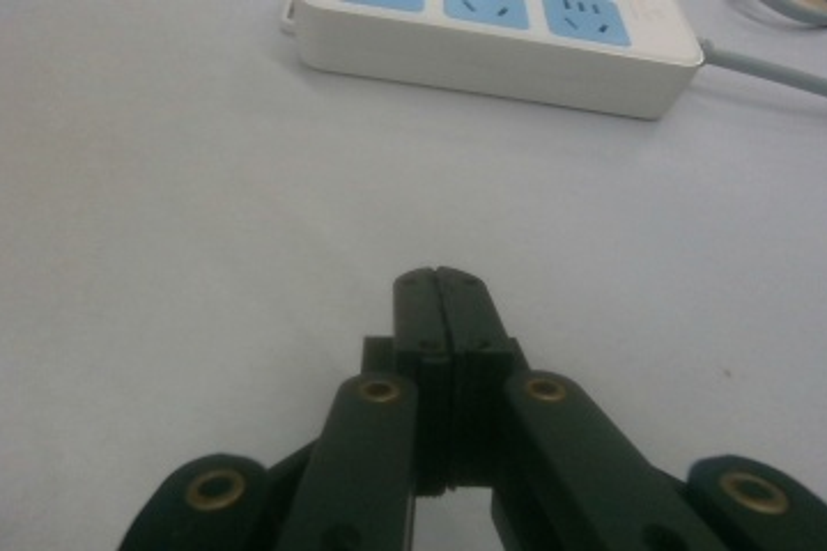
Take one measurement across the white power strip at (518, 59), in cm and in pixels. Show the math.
Physical span ≈ 16.1 cm
Edges: (304, 59), (701, 59)
Apparent span = 701 - 304 = 397 px
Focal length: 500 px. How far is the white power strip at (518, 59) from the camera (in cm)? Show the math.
Distance from the camera = focal length * physical span / apparent span = 500 * 16.1 / 397 = 20.3 cm
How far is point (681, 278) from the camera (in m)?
0.176
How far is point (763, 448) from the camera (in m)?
0.146
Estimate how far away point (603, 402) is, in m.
0.147
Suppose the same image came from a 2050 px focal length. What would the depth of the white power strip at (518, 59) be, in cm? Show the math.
Distance from the camera = focal length * physical span / apparent span = 2050 * 16.1 / 397 = 83.1 cm
